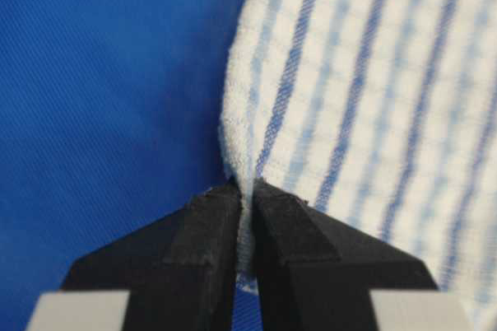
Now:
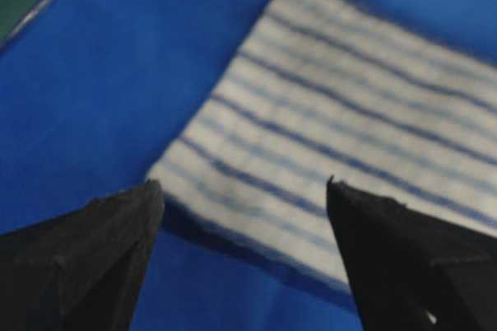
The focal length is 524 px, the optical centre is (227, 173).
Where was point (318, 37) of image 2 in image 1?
out of view
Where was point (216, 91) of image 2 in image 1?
out of view
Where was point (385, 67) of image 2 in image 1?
out of view
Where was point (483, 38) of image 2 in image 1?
out of view
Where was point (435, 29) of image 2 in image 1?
out of view
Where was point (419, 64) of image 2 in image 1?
out of view
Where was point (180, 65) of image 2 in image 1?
out of view
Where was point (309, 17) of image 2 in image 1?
out of view
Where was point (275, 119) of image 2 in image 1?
out of view
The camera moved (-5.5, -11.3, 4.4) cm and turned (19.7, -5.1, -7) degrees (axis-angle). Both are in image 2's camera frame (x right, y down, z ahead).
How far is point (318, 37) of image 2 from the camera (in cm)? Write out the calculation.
In image 1: out of view, so can't triangulate
Depth: about 25.3 cm
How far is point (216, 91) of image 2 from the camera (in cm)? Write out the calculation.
In image 1: out of view, so can't triangulate
Depth: about 24.0 cm
